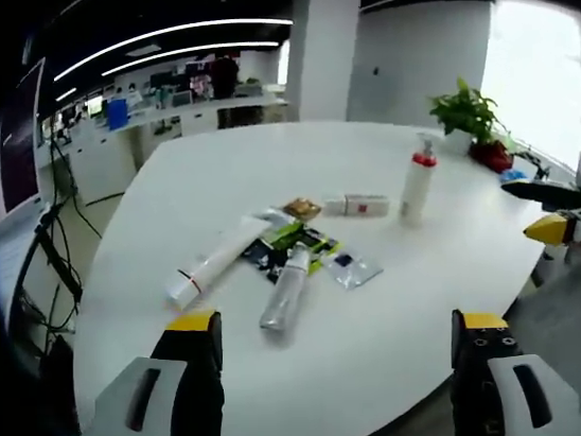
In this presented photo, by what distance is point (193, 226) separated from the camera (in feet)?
1.226

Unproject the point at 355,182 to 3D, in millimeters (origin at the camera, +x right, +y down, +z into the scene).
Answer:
(152, -83, 507)

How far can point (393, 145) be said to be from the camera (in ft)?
2.692

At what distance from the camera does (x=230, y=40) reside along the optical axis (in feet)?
14.160

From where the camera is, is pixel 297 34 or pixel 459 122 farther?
pixel 297 34

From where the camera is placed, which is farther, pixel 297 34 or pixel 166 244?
pixel 297 34

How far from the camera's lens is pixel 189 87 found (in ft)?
12.622

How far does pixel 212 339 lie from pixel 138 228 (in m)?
0.390

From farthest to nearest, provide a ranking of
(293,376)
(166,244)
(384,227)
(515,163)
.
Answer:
1. (515,163)
2. (384,227)
3. (166,244)
4. (293,376)

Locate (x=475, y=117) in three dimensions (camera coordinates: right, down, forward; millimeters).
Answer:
(799, -463, 670)

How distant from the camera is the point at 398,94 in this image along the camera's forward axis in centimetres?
244.4

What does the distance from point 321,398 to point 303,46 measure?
116.06 inches

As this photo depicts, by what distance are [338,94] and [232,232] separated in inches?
114.26

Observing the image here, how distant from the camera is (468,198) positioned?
0.458m

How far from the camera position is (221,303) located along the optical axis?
247 millimetres

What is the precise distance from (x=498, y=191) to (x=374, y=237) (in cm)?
59.9

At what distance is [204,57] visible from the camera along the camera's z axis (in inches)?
171.85

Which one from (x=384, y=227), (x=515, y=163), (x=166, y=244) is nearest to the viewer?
(x=166, y=244)

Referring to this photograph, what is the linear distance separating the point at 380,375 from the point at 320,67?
2.935m

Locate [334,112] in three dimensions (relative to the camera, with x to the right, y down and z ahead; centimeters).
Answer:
(55.3, -142.3, 276.6)

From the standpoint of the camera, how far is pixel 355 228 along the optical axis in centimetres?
36.3

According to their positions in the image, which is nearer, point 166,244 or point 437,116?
point 166,244

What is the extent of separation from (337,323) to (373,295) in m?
0.061
